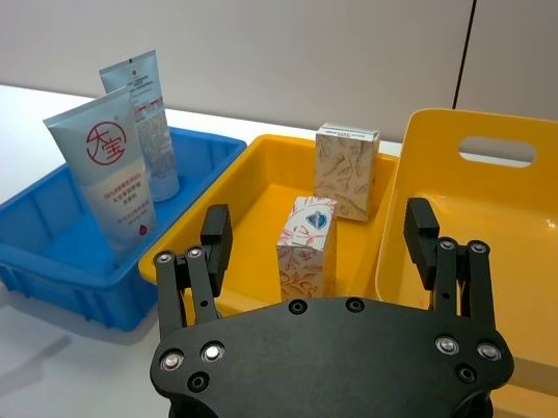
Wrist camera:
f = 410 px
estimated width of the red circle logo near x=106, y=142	33 millimetres
